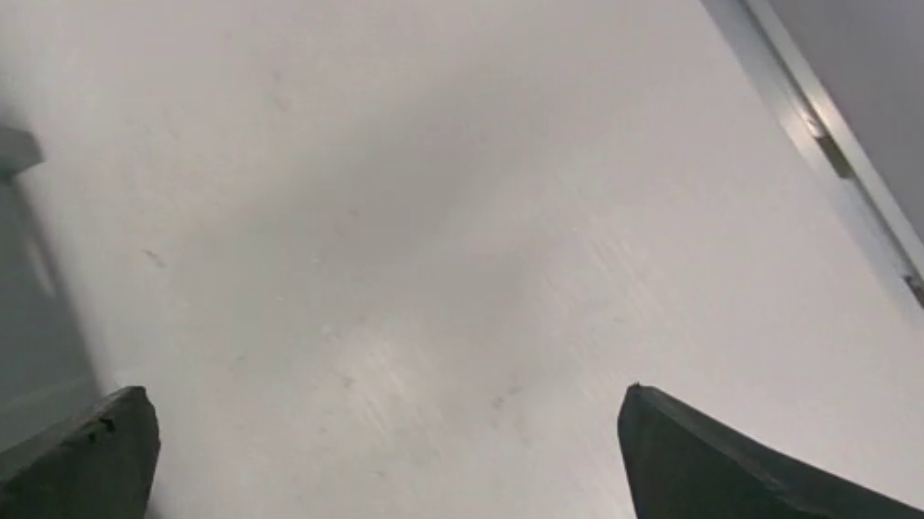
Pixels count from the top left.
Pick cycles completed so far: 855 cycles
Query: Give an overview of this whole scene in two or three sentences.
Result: A pale, scuffed surface with small marks fills most of the view. A shiny metal rail runs diagonally across the upper right corner, and a grey object sits along the left edge. Two dark gripper fingers reach in from the bottom.
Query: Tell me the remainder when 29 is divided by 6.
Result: 5
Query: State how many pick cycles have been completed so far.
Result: 855 cycles
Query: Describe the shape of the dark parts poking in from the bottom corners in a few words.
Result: tapered, like wedges
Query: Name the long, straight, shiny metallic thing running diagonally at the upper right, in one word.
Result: Rail
Query: Is the rail @ x=869, y=202 within a radius of 0.2 m around the gripper fingertips? (yes/no)
Result: No
